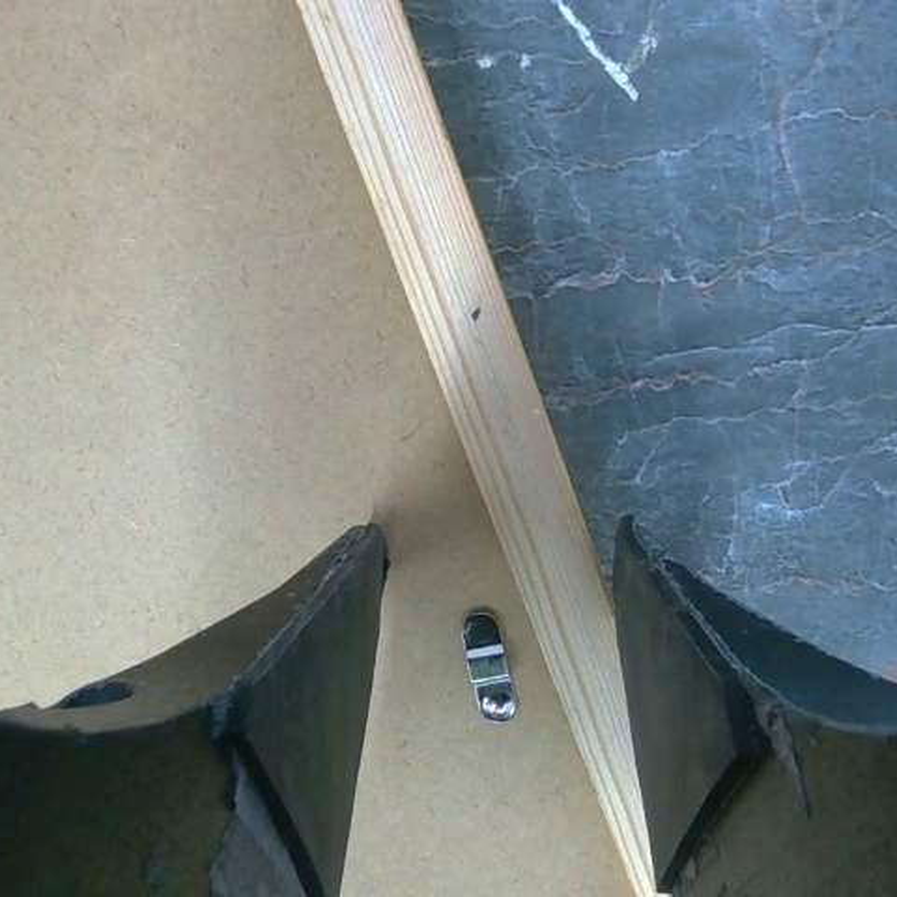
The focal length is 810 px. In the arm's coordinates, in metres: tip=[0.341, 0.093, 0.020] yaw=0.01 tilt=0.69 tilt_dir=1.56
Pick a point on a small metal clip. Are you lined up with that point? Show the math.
Small metal clip: at (483, 636)
Spot straight below the gripper: (495, 532)
Error right in the picture ≈ -0.002 m
Error up in the picture ≈ -0.022 m
Picture right, in the arm's axes = (cos(yaw), sin(yaw)) = (cos(0.01), sin(0.01)) = (1.000, 0.010)
Picture up, in the arm's axes = (-sin(yaw), cos(yaw)) = (-0.010, 1.000)
Move = error right × picture right + error up × picture up = -0.002 × (1.000, 0.010) + (-0.022) × (-0.010, 1.000) = (-0.002, -0.022) m
Target = tip + move = (0.341, 0.093) + (-0.002, -0.022) = (0.339, 0.071) m
Distance to move = √((-0.002)² + (-0.022)²) = 0.022 m
Lined up (within 0.02 m)? 0.022 ≥ 0.02, so no
